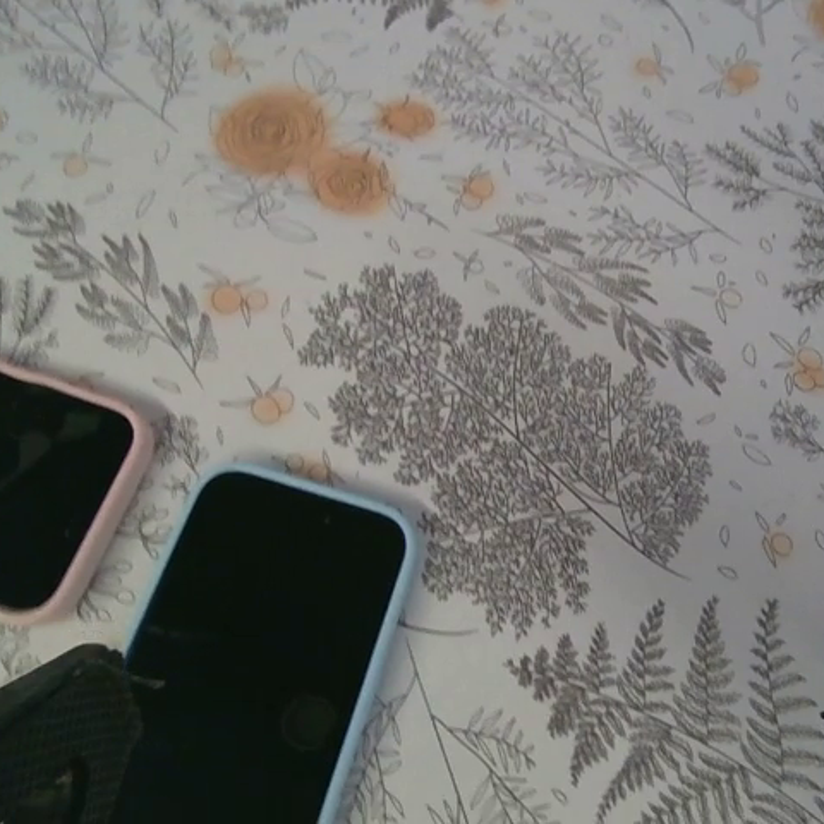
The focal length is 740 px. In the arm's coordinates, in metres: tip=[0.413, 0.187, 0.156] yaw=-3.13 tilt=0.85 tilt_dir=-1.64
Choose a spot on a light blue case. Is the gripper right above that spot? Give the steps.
Light blue case: pixel (284, 479)
Spot straight below the gripper: (452, 711)
Gap right in the image ≈ -0.055 m
Gap up in the image ≈ 0.069 m
Image right, in the arm's axes = (cos(yaw), sin(yaw)) = (cos(-3.13), sin(-3.13)) = (-1.000, -0.012)
Image up, in the arm's axes = (-sin(yaw), cos(yaw)) = (0.012, -1.000)
Move = gap right × image right + gap up × image up = -0.055 × (-1.000, -0.012) + 0.069 × (0.012, -1.000) = (0.056, -0.068) m
Goal = tip + move = (0.413, 0.187) + (0.056, -0.068) = (0.469, 0.119) m
Length of the move = √(0.056² + (-0.068)²) = 0.088 m
Lined up (within 0.02 m)? 0.088 ≥ 0.02, so no
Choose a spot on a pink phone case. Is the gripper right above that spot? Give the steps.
Pink phone case: pixel (66, 596)
Spot straight below the gripper: (452, 711)
Gap right in the image ≈ -0.119 m
Gap up in the image ≈ 0.031 m
Image right, in the arm's axes = (cos(yaw), sin(yaw)) = (cos(-3.13), sin(-3.13)) = (-1.000, -0.012)
Image up, in the arm's axes = (-sin(yaw), cos(yaw)) = (0.012, -1.000)
Move = gap right × image right + gap up × image up = -0.119 × (-1.000, -0.012) + 0.031 × (0.012, -1.000) = (0.119, -0.030) m
Goal = tip + move = (0.413, 0.187) + (0.119, -0.030) = (0.532, 0.157) m
Length of the move = √(0.119² + (-0.030)²) = 0.123 m
Lined up (within 0.02 m)? 0.123 ≥ 0.02, so no
